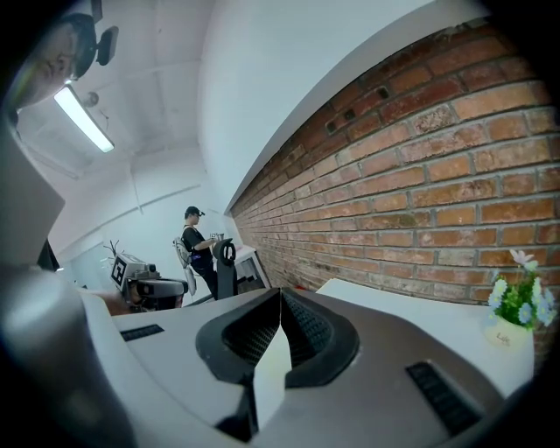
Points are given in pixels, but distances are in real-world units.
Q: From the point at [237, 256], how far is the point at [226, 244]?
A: 1.064 m
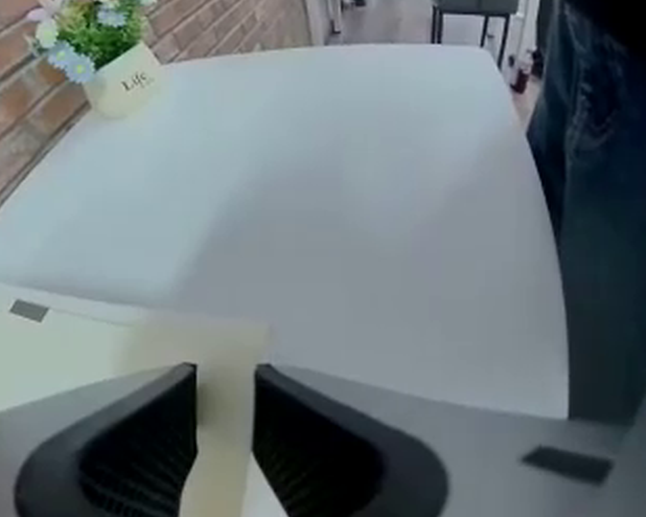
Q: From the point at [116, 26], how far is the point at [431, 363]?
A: 0.475 m
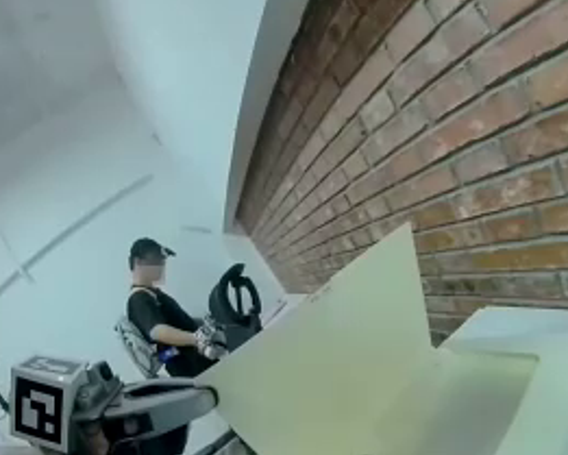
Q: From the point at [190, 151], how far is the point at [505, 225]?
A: 1.690 m
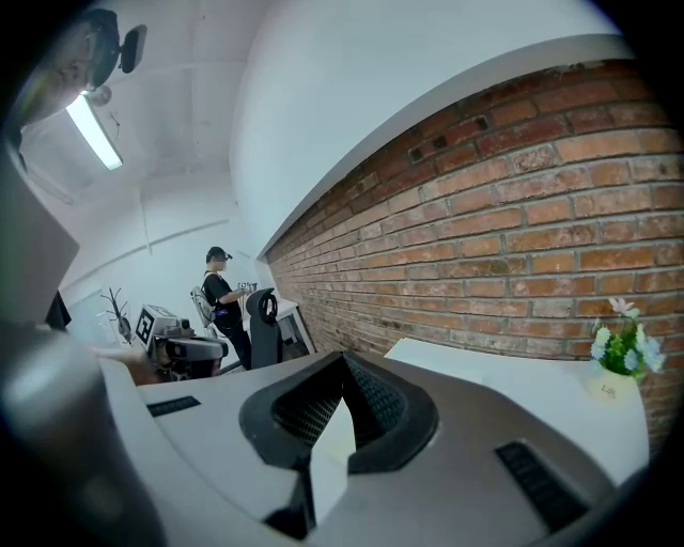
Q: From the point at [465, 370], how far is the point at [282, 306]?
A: 1.828 m
